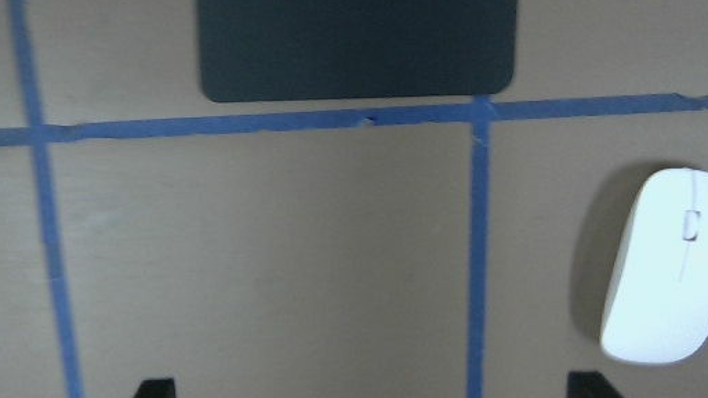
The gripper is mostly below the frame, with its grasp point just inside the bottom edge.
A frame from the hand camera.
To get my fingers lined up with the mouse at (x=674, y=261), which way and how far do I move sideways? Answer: right: 17.0 cm
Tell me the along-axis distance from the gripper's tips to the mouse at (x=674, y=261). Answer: about 17.3 cm
